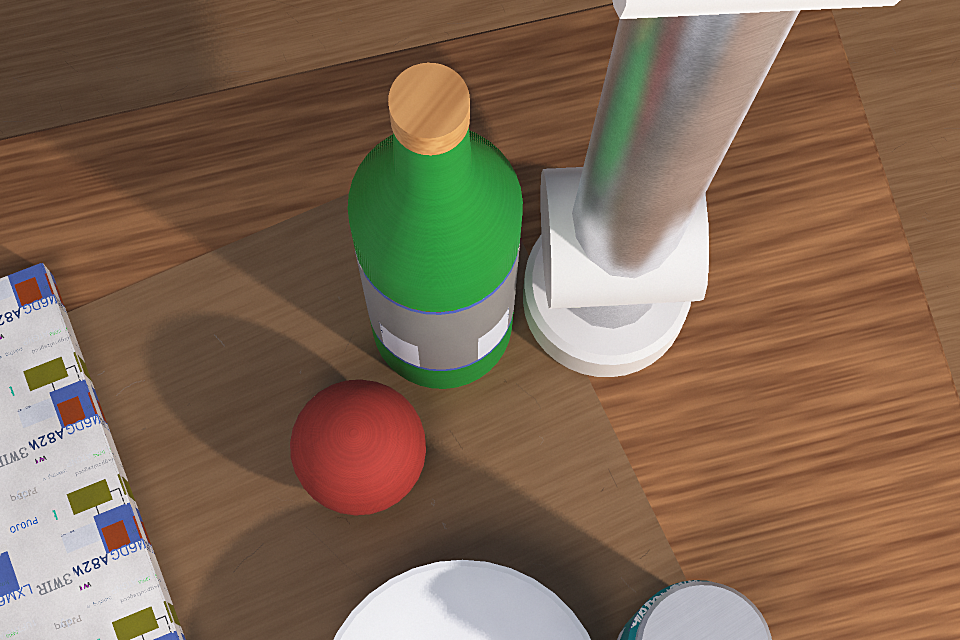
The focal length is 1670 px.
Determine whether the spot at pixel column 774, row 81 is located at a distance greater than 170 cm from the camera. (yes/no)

No

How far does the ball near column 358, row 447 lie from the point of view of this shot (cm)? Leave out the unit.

81.6

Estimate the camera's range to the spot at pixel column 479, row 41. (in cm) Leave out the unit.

95.0

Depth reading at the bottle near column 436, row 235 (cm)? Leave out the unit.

68.8

